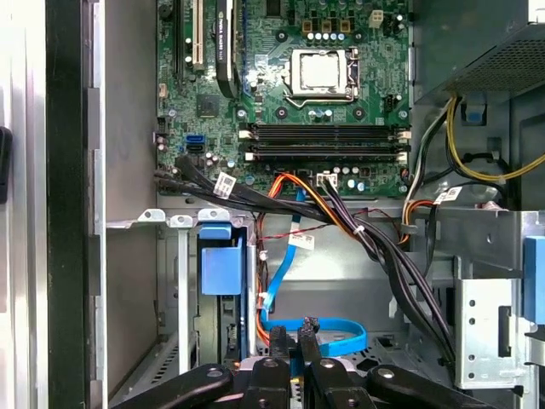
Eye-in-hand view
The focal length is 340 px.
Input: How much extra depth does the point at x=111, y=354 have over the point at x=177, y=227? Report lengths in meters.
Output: 0.039
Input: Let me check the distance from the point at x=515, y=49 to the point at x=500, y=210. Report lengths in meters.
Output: 0.110
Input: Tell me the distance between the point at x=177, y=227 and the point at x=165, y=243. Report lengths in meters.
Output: 0.166
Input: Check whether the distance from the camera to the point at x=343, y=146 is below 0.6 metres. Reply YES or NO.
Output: YES.
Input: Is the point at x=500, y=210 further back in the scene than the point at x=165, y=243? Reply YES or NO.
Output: NO.
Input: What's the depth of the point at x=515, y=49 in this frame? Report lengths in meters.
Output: 0.219
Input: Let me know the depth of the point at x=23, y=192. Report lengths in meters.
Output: 0.341
